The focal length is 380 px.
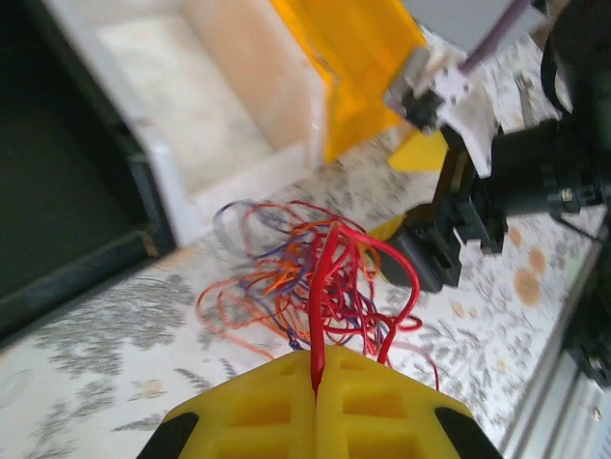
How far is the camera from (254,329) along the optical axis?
25.6cm

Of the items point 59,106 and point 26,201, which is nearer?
point 26,201

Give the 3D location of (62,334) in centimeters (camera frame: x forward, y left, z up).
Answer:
(20.9, 13.6, -5.9)

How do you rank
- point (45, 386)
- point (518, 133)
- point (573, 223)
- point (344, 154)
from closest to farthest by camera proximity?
1. point (45, 386)
2. point (518, 133)
3. point (344, 154)
4. point (573, 223)

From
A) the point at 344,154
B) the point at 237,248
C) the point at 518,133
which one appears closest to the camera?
the point at 518,133

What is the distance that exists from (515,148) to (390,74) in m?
0.15

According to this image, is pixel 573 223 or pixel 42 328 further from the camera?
pixel 573 223

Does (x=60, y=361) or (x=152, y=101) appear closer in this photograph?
(x=60, y=361)

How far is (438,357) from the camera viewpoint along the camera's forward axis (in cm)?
31.6

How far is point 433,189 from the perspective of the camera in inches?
14.59

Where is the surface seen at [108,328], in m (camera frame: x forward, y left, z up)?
(0.219, 0.115, -0.058)

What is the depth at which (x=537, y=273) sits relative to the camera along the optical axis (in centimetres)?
40.4

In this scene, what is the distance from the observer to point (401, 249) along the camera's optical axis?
23.3cm

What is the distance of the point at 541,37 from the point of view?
56.8cm

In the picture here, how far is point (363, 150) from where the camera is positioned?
0.34 metres

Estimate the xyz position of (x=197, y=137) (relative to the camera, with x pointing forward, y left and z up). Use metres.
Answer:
(0.275, 0.079, 0.067)

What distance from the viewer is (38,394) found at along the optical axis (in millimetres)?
197

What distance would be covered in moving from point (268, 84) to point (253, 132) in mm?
43

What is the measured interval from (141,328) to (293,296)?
0.334 feet

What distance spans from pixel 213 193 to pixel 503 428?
0.32m

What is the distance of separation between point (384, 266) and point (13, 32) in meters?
0.28

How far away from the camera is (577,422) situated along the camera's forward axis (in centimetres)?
36.4

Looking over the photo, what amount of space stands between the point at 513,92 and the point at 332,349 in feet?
1.71
